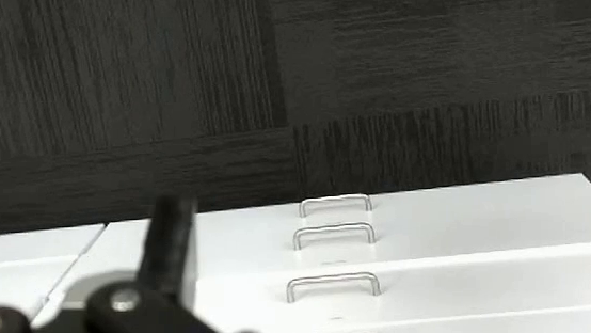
Along the viewing direction, how far away is the point at x=531, y=57, in feet? Format: JSON
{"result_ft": 4.3}
Compared with the point at x=140, y=102, is the point at x=276, y=240 closer to the camera? Format: JSON
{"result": true}
Estimate the camera's range to the point at x=79, y=52. I need it in feet. Format: JSON
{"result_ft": 4.4}
